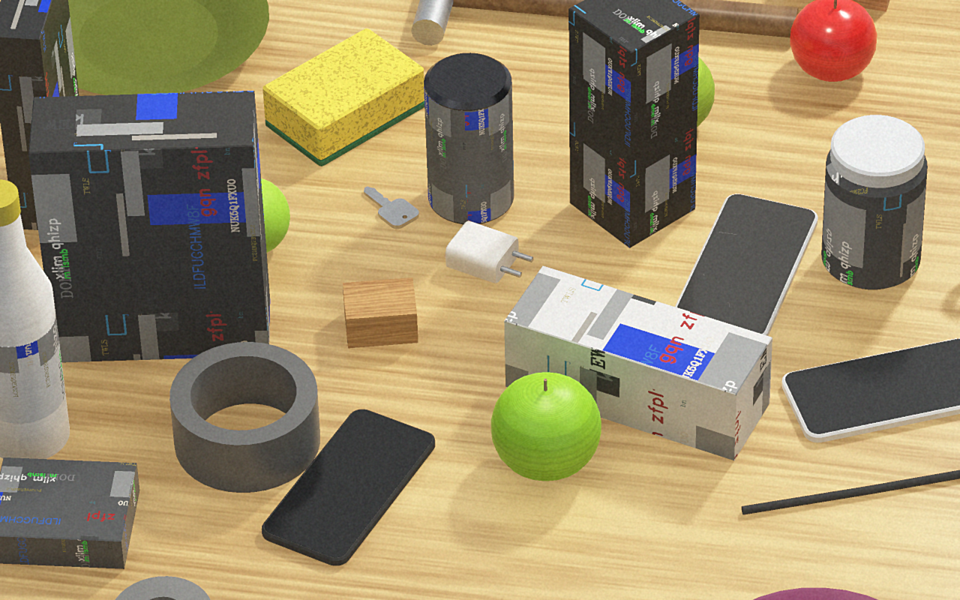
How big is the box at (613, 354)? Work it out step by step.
True size ~ 20.1 cm
Edges: (504, 320), (769, 404)
Apparent size = sqrt((769 - 504)**2 + (404 - 320)**2) = 278 px
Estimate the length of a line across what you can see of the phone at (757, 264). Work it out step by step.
True size ~ 7.6 cm
Edges: (705, 241), (792, 280)
Apparent size = sqrt((792 - 705)**2 + (280 - 241)**2) = 95 px
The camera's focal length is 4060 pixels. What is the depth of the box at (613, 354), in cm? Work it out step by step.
Depth = focal length * true size / apparent size = 4060 * 20.1 / 278 = 293.5 cm
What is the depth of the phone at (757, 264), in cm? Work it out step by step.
Depth = focal length * true size / apparent size = 4060 * 7.6 / 95 = 324.8 cm
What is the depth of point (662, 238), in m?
3.08
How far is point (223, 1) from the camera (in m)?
3.29
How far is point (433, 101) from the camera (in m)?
3.02
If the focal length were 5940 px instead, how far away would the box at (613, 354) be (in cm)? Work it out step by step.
Depth = focal length * true size / apparent size = 5940 * 20.1 / 278 = 429.5 cm
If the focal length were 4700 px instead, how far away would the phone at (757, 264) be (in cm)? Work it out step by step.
Depth = focal length * true size / apparent size = 4700 * 7.6 / 95 = 376.0 cm
